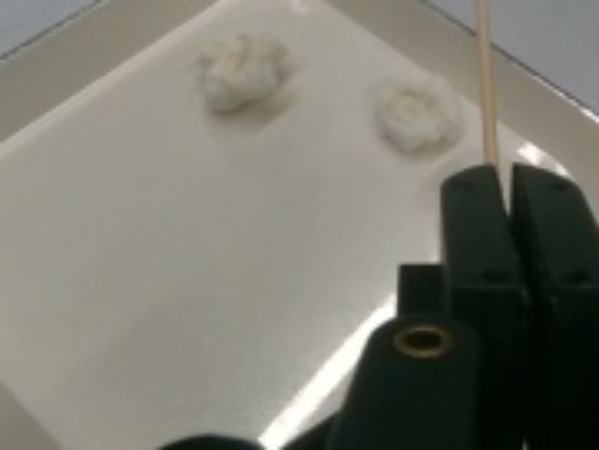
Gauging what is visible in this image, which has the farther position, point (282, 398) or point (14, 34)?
point (14, 34)

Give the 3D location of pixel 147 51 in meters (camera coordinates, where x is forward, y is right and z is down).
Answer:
(0.220, -0.044, -0.051)

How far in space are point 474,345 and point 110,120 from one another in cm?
16.0

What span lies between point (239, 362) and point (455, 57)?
10.3 cm

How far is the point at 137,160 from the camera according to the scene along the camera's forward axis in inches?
7.93

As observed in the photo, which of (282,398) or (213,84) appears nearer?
(282,398)

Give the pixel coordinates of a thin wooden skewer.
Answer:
(484, 38)

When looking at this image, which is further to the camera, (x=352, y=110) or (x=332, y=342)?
(x=352, y=110)

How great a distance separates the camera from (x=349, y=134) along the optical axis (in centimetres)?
20.1

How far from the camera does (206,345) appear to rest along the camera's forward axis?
17.5cm

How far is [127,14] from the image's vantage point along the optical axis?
213 millimetres

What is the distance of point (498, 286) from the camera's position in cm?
7.6

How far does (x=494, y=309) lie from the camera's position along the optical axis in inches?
3.00

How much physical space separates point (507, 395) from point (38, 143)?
16.2cm

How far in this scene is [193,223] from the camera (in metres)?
0.191

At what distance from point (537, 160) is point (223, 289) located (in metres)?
0.091

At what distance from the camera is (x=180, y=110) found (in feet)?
0.684

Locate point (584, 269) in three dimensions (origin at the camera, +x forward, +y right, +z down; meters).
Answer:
(0.075, 0.031, 0.005)
